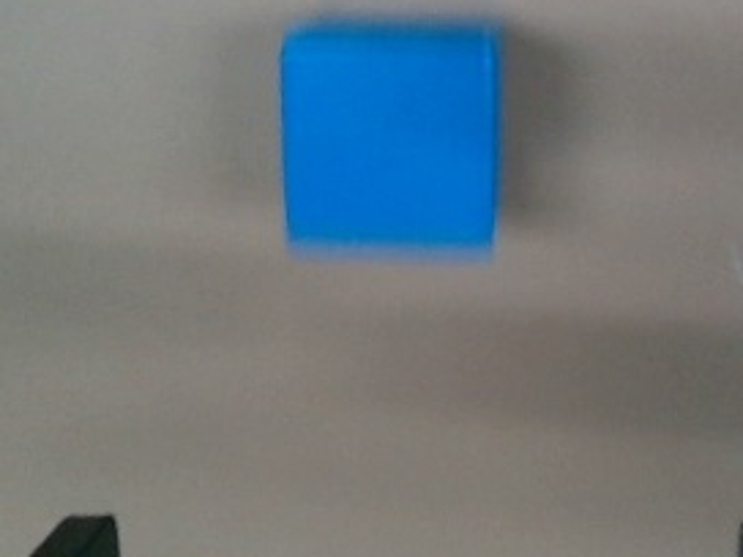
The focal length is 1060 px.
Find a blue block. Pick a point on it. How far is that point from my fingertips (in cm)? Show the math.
Where the fingertips would meet: pixel (439, 550), depth ≈ 16.4 cm
Blue block: pixel (389, 99), depth ≈ 23.6 cm
Forward = object depth - fingertip depth = 23.6 - 16.4 = 7.2 cm
Right of the fingertips ≈ -1.6 cm
Down from the fingertips ≈ -7.4 cm
Distance = sqrt(forward^2 + right^2 + down^2) = sqrt(7.2^2 + (-1.6)^2 + (-7.4)^2) = 10.4 cm
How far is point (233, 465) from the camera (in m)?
0.313
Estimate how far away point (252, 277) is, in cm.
29.8
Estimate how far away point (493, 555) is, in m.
0.320
